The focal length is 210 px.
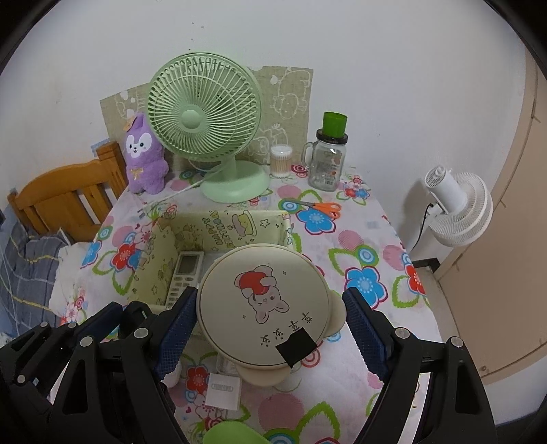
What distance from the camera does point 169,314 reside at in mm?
83

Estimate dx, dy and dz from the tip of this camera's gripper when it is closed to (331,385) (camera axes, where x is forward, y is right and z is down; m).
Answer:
(0.086, 0.076, 0.162)

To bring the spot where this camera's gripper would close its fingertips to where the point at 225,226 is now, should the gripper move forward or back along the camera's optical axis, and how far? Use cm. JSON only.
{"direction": "forward", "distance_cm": 17.7}

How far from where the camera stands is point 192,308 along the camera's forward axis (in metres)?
0.101

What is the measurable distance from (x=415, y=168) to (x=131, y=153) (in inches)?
35.54

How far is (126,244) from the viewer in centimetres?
37.5

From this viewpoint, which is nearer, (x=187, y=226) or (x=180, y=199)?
(x=187, y=226)

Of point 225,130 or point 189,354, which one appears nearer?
point 189,354

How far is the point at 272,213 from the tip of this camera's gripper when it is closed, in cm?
17.9

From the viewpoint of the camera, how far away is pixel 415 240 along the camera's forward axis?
65.5 centimetres

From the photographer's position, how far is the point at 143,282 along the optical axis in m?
0.224

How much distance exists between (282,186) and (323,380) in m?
0.420

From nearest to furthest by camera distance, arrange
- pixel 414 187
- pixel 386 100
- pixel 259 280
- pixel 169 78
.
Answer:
1. pixel 259 280
2. pixel 169 78
3. pixel 386 100
4. pixel 414 187

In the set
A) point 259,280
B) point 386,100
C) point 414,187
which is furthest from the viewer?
point 414,187

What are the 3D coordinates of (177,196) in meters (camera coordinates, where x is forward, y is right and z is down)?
(0.483, -0.237, -0.093)

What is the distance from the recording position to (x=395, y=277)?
32.8 cm

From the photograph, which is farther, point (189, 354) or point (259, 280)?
point (189, 354)

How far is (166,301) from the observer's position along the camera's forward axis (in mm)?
269

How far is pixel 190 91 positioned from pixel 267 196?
28.8cm

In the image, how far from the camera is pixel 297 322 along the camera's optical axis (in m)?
0.100

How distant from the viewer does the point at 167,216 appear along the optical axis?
28.8cm

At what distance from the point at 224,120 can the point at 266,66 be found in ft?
0.824

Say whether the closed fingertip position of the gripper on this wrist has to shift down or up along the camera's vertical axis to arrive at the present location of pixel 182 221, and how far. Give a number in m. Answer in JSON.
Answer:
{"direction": "up", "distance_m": 0.054}

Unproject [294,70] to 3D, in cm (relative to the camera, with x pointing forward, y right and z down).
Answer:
(39.6, 5.5, -39.6)

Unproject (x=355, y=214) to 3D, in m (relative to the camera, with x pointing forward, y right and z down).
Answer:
(0.442, 0.185, -0.043)

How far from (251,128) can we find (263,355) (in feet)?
1.087

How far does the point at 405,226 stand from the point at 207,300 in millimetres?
982
